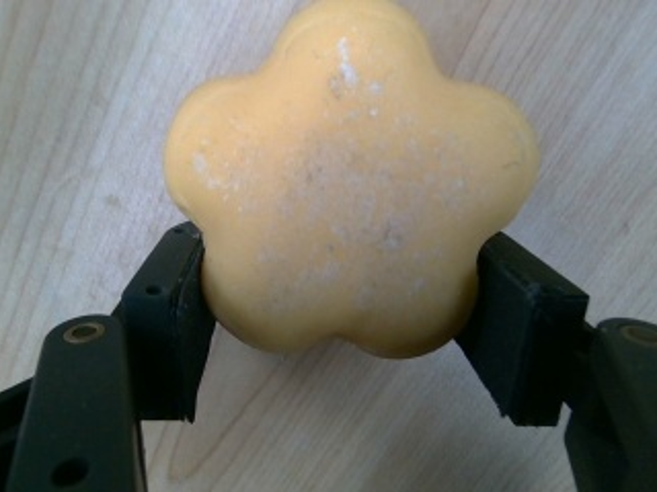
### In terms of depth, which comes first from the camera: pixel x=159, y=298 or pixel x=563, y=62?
Pixel x=159, y=298

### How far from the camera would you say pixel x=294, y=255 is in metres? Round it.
~0.07 m

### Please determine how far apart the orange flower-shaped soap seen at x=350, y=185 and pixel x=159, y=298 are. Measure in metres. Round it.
~0.03 m

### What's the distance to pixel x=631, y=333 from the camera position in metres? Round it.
~0.07 m

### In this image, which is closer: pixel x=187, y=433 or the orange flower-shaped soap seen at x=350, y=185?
The orange flower-shaped soap seen at x=350, y=185

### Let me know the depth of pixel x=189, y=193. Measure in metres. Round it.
~0.07 m

